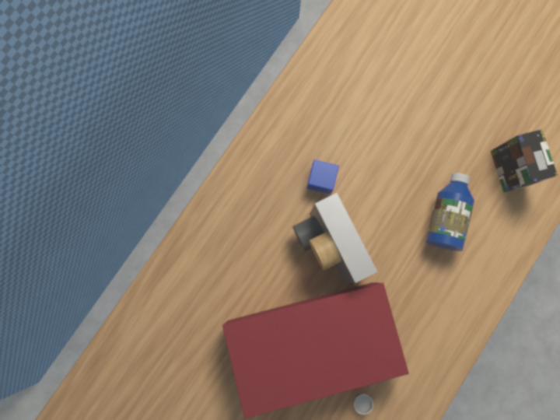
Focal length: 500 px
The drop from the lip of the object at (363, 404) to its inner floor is 0.4 inches.
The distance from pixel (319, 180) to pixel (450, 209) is 8.6 inches.
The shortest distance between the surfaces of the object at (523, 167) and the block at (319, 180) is 10.8 inches.
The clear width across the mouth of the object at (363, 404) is 1.1 inches.
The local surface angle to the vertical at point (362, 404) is 90 degrees.
